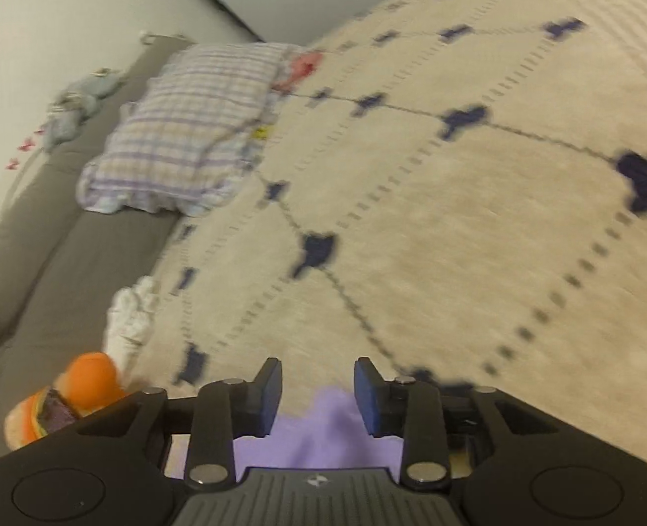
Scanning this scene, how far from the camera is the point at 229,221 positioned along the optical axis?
2.076ft

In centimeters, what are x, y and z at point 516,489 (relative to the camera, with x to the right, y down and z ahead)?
(3.2, 3.7, 4.7)

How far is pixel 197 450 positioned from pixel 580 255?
23.0cm

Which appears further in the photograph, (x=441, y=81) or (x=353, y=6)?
(x=353, y=6)

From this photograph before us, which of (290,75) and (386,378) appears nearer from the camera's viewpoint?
(386,378)

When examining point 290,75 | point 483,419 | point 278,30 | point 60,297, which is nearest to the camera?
point 483,419

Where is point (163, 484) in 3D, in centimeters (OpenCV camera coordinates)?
(-2.6, 3.6, 4.8)

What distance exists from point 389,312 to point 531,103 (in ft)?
0.814

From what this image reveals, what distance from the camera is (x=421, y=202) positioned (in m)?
0.321

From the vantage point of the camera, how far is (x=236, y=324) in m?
0.412

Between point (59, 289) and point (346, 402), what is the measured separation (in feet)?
2.383

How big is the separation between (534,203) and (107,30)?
1626mm

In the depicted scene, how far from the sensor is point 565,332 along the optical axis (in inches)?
6.87

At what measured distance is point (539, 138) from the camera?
26.7 cm

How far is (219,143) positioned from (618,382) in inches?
32.56

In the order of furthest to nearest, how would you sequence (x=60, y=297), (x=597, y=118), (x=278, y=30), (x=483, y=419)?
1. (x=278, y=30)
2. (x=60, y=297)
3. (x=597, y=118)
4. (x=483, y=419)

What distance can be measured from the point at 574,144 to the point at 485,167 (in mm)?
85

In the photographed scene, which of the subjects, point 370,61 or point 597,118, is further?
point 370,61

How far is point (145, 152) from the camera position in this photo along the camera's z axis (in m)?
0.760

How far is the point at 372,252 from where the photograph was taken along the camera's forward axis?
0.325 metres

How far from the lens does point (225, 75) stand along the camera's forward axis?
88.2cm

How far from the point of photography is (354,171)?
43.5cm

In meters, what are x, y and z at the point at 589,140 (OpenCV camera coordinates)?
(0.212, -0.100, 0.226)
